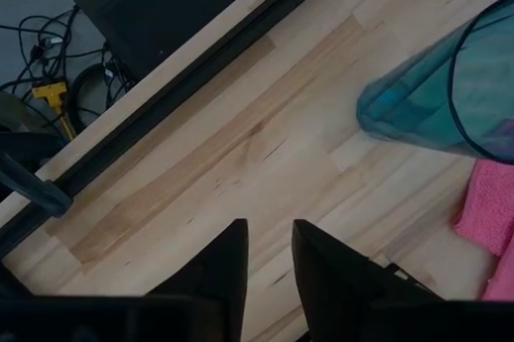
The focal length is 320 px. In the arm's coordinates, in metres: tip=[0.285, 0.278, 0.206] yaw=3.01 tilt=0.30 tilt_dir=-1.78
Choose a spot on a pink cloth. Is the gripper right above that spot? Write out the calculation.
Pink cloth: pixel (510, 216)
Going straight down, the gripper lands at: (250, 189)
Offset right in the image ≈ 0.272 m
Offset up in the image ≈ -0.032 m
Image right, in the arm's axes = (cos(yaw), sin(yaw)) = (cos(3.01), sin(3.01)) = (-0.991, 0.131)
Image up, in the arm's axes = (-sin(yaw), cos(yaw)) = (-0.131, -0.991)
Move = offset right · image right + offset up · image up = 0.272 · (-0.991, 0.131) + (-0.032) · (-0.131, -0.991) = (-0.265, 0.067) m
Target = tip + move = (0.285, 0.278) + (-0.265, 0.067) = (0.020, 0.345) m
Distance to move = √((-0.265)² + 0.067²) = 0.273 m
Lined up (within 0.02 m)? 0.273 ≥ 0.02, so no
